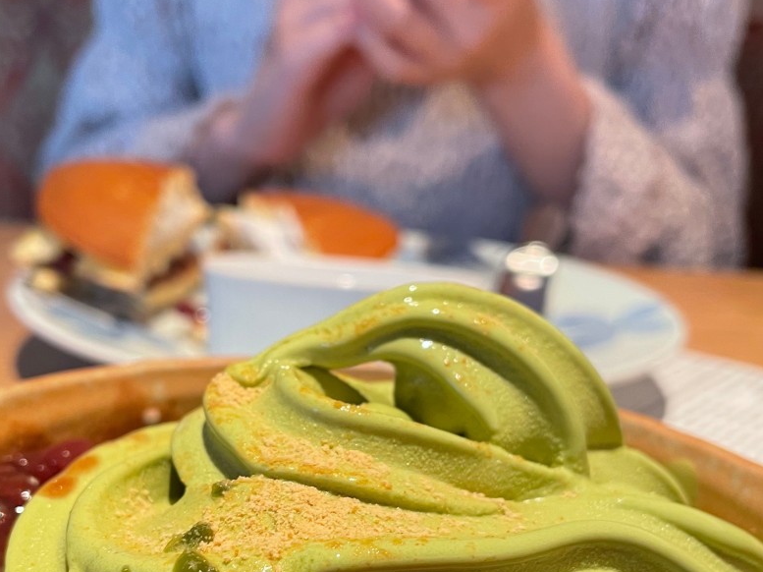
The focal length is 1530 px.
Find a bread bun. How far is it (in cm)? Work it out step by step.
Pixel: (123, 211)
Endpoints: (36, 200), (201, 224)
Span in pixels = √((201 − 36)² + (224 − 200)²) = 167 px
True span ≈ 6.8 cm
Depth = focal length × true span ÷ span in pixels = 1530 × 6.8 ÷ 167 = 62.3 cm
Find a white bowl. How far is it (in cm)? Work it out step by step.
Pixel: (299, 292)
Endpoints: (208, 309), (490, 274)
Span in pixels = √((490 − 208)² + (309 − 274)²) = 284 px
True span ≈ 9.5 cm
Depth = focal length × true span ÷ span in pixels = 1530 × 9.5 ÷ 284 = 51.2 cm
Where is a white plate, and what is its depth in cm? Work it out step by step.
Pixel: (574, 308)
Endpoints: (27, 322), (680, 317)
Span in pixels = √((680 − 27)² + (322 − 317)²) = 653 px
True span ≈ 23.5 cm
Depth = focal length × true span ÷ span in pixels = 1530 × 23.5 ÷ 653 = 55.1 cm
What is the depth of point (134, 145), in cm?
74.2
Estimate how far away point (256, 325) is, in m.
0.508
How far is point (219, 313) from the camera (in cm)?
51.4
